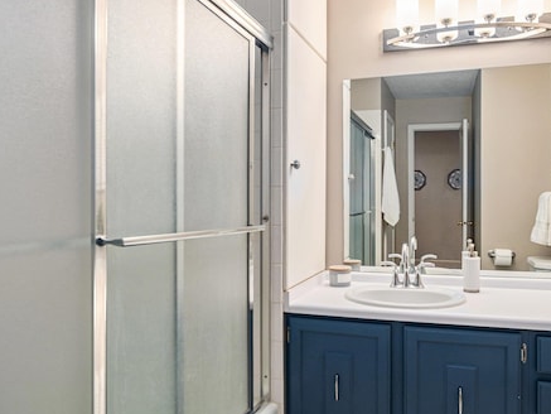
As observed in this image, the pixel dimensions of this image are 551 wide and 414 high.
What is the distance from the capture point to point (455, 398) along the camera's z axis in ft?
5.56

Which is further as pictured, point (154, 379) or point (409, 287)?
point (409, 287)

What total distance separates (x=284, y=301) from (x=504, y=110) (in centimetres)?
144

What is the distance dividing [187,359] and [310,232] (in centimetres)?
99

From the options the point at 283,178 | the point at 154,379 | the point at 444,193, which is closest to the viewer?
the point at 154,379

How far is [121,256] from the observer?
1.19 meters

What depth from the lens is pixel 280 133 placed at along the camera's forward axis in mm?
1960

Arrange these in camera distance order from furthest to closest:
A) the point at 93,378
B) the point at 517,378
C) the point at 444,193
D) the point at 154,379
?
the point at 444,193 > the point at 517,378 > the point at 154,379 > the point at 93,378

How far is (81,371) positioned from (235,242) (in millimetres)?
790

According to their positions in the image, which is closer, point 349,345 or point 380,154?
point 349,345

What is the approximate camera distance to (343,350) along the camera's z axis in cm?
186

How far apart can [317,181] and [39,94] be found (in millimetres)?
1571

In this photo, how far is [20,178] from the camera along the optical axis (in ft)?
3.02

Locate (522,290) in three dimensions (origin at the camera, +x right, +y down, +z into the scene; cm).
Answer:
(119, 41, 212)

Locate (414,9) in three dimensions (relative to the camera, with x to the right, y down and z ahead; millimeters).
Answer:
(709, -1007, 2283)

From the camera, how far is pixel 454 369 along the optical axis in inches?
66.9

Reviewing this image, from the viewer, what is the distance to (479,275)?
2.17 m

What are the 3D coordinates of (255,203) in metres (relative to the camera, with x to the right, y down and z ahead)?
(-0.08, -0.01, 1.93)

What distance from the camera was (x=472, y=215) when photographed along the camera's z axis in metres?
2.29

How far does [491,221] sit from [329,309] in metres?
1.01

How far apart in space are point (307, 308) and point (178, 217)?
30.3 inches

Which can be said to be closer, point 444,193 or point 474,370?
point 474,370

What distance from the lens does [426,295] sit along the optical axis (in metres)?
2.08
